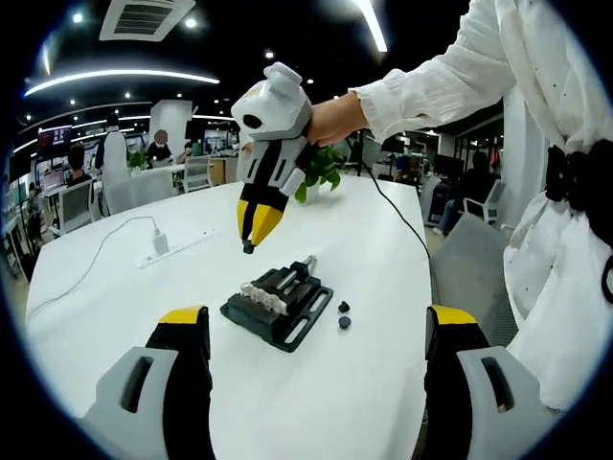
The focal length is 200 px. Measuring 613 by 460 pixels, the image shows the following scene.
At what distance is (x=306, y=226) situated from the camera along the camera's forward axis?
0.65 meters

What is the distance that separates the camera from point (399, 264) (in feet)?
1.50

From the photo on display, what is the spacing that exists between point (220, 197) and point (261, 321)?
85.2cm

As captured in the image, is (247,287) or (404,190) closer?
(247,287)

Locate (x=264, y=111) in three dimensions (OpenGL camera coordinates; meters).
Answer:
(-0.049, 0.112, -0.176)

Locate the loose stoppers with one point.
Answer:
(344,308)

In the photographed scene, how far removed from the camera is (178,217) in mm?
653

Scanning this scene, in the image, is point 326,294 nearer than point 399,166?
Yes

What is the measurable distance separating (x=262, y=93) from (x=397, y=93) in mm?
179

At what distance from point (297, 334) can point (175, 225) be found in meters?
0.57

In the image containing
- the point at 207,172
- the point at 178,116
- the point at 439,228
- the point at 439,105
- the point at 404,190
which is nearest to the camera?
the point at 439,105

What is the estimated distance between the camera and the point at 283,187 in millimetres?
213

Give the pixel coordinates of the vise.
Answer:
[279,304]

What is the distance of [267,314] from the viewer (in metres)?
0.23

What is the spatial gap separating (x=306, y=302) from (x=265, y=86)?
301 millimetres

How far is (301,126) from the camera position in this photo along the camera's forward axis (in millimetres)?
208

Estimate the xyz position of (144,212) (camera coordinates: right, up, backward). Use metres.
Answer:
(-0.768, 0.053, -0.678)

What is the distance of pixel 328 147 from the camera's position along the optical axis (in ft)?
2.69

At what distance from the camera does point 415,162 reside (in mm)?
4424
